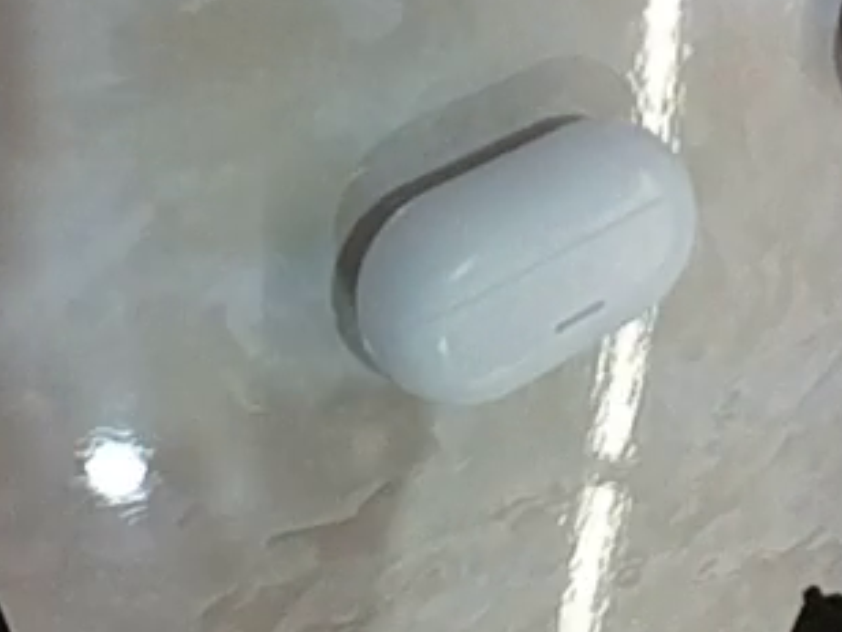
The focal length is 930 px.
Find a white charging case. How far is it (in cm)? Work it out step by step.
Pixel: (550, 239)
Edges: (364, 349), (680, 163)
Apparent span = √((680 − 364)² + (349 − 163)²) = 367 px
Actual span ≈ 6.5 cm
Distance = focal length × actual span ÷ apparent span = 930 × 6.5 ÷ 367 = 16.5 cm
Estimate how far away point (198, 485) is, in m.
0.164
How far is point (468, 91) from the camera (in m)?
0.166
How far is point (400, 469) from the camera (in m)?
0.180
